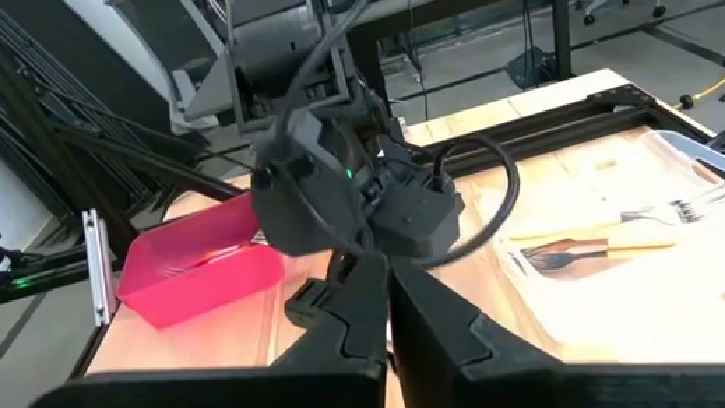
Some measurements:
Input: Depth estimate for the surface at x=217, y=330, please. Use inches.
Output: About 19.8 inches.
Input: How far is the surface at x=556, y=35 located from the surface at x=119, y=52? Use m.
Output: About 2.747 meters.
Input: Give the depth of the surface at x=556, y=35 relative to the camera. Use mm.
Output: About 2447 millimeters.
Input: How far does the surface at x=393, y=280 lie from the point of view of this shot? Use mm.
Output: About 89 millimeters.
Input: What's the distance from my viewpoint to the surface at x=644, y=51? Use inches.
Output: About 102.2 inches.
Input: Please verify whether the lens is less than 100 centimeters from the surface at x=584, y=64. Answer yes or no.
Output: No.
